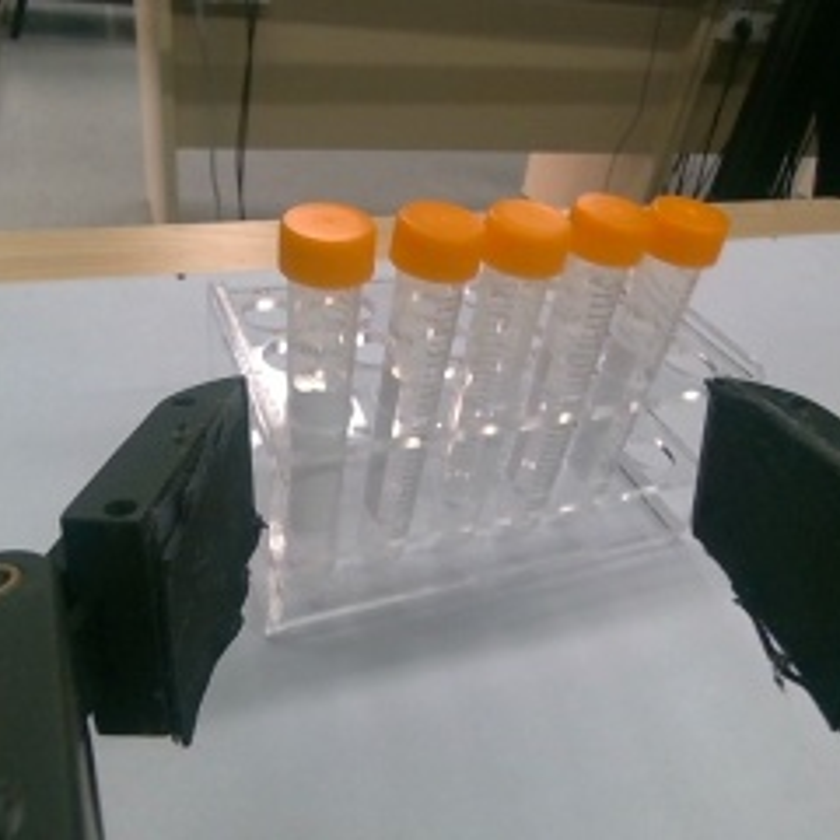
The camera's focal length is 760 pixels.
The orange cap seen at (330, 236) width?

20 millimeters

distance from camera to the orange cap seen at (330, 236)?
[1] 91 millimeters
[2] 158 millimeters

2

